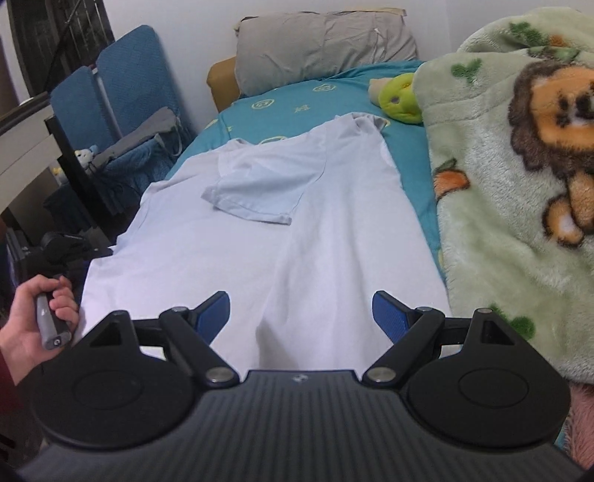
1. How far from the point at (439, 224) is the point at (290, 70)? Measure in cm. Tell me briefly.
It comes to 84.7 cm.
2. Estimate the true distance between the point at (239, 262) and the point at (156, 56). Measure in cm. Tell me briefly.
About 120.2 cm apart.
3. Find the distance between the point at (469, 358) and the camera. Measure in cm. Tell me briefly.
The point at (469, 358) sits about 5.6 cm away.
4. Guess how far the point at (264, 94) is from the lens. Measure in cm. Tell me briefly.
Around 88.0 cm.
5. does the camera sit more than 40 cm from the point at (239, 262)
No.
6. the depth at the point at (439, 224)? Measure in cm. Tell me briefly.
23.4 cm or so.
